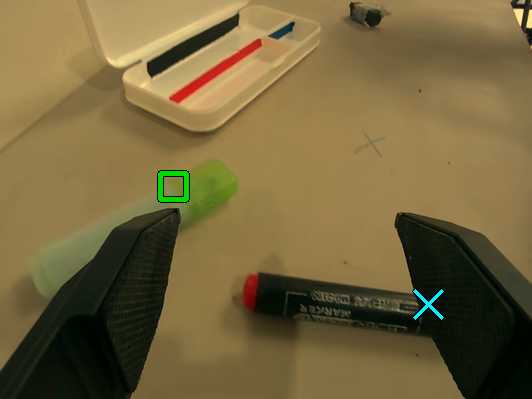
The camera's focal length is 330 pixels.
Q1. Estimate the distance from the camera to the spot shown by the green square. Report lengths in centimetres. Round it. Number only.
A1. 19

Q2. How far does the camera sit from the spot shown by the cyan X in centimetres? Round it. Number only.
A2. 8

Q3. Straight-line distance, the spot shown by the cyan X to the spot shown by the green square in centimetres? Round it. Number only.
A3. 15

